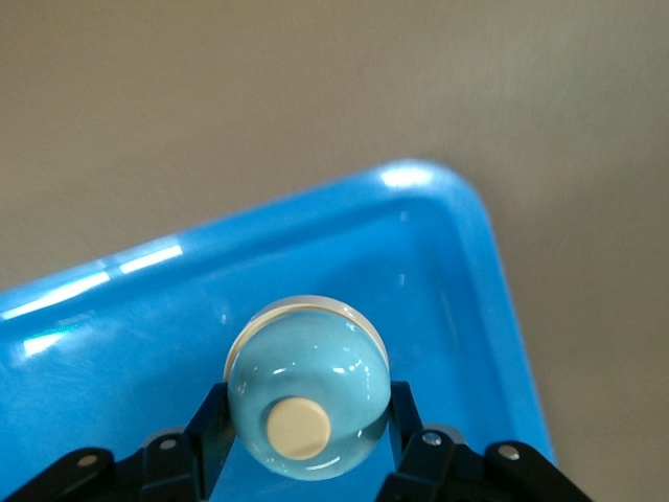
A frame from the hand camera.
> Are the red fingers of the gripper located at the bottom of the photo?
The gripper's fingers are at the bottom, but they are black rather than red.
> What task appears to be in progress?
Grasping a rounded, light-blue object
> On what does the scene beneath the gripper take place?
It takes place over a glossy blue tray on a plain brownish surface.
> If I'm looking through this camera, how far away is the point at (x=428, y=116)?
20.5 cm
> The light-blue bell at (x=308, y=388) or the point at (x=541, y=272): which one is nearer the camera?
the light-blue bell at (x=308, y=388)
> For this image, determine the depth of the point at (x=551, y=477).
9.4 cm
